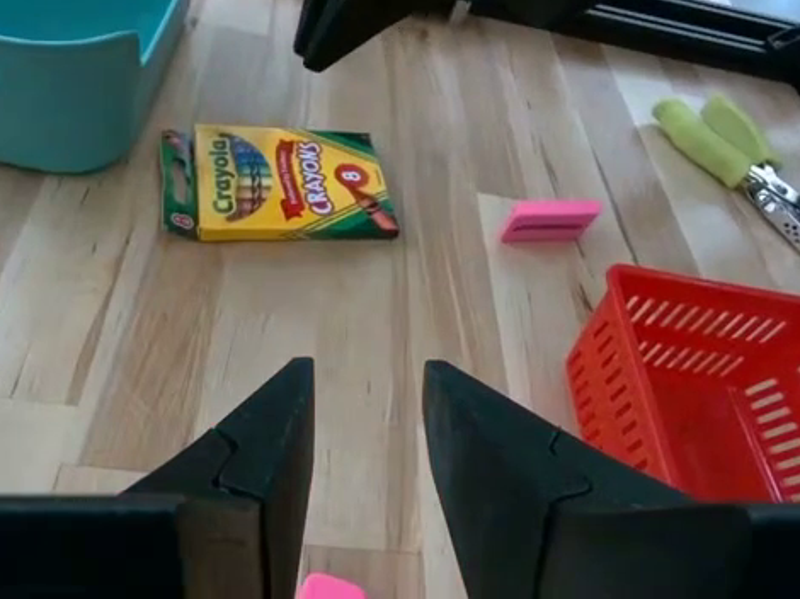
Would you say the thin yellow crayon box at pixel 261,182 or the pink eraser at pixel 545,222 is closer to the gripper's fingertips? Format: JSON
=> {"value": "thin yellow crayon box"}
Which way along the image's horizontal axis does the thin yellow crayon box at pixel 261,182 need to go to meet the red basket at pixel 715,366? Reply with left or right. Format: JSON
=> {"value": "right"}
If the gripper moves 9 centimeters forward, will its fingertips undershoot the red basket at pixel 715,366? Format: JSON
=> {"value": true}
